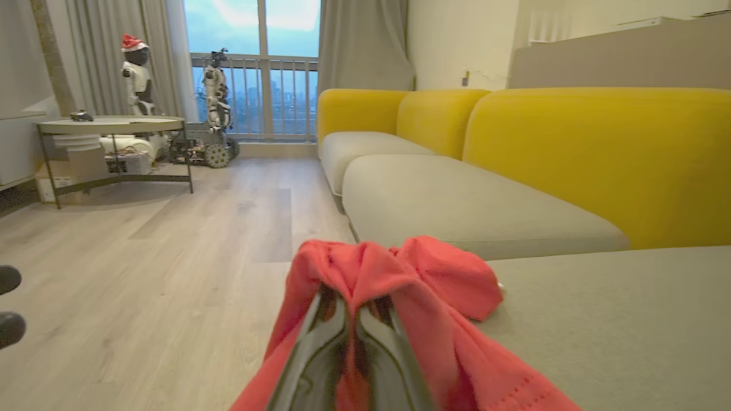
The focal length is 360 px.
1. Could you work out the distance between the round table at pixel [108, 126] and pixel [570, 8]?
around 2.52 meters
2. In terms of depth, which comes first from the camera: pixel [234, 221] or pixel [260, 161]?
pixel [234, 221]
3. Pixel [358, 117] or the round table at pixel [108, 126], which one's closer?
the round table at pixel [108, 126]
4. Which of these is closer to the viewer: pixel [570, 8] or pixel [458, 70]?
pixel [570, 8]
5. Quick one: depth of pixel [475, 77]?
around 2.40 meters
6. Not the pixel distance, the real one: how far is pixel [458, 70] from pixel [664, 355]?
around 2.52 meters
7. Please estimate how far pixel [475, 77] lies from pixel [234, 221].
around 1.72 meters
